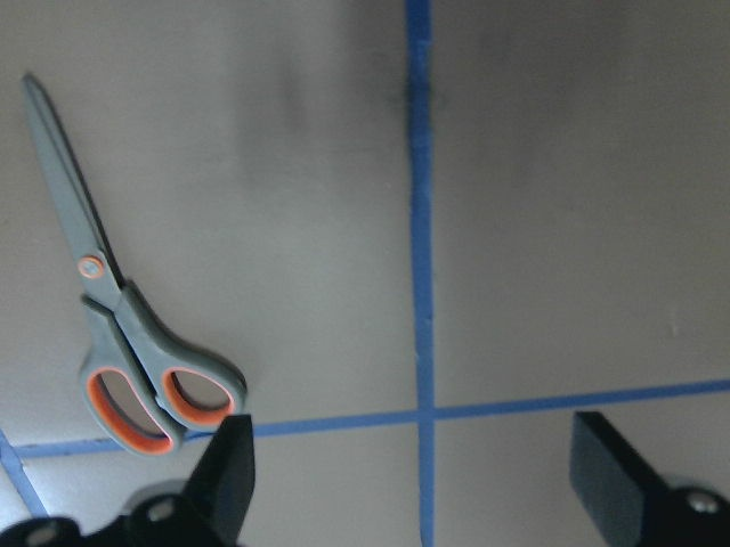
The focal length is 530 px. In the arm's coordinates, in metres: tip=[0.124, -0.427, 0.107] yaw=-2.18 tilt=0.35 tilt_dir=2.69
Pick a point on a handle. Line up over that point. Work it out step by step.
Handle: at (110, 356)
Spot straight below the gripper: (377, 283)
Error right in the picture ~ -0.140 m
Error up in the picture ~ -0.035 m
Picture right, in the arm's axes = (cos(yaw), sin(yaw)) = (cos(-2.18), sin(-2.18)) = (-0.572, -0.820)
Picture up, in the arm's axes = (-sin(yaw), cos(yaw)) = (0.820, -0.572)
Move = error right * picture right + error up * picture up = -0.140 * (-0.572, -0.820) + (-0.035) * (0.820, -0.572) = (0.051, 0.135) m
New position = tip + move = (0.124, -0.427) + (0.051, 0.135) = (0.175, -0.292) m
Distance to move = sqrt(0.051**2 + 0.135**2) = 0.144 m
Already lined up (within 0.02 m)? 0.144 >= 0.02, so no
